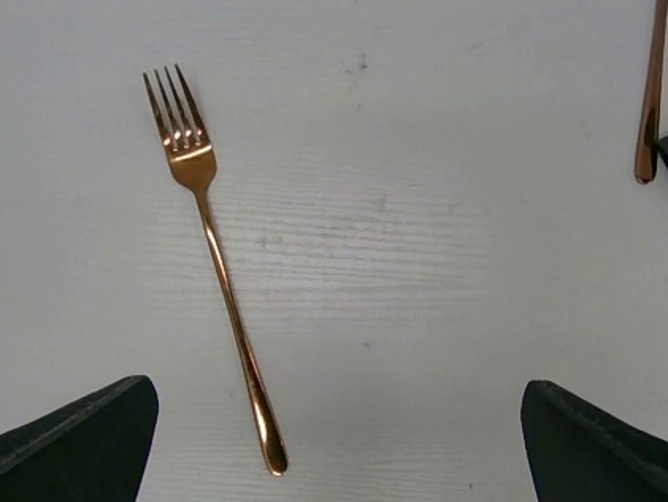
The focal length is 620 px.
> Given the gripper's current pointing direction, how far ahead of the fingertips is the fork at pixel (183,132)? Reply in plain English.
It's 193 mm.
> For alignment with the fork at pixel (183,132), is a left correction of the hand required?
Yes
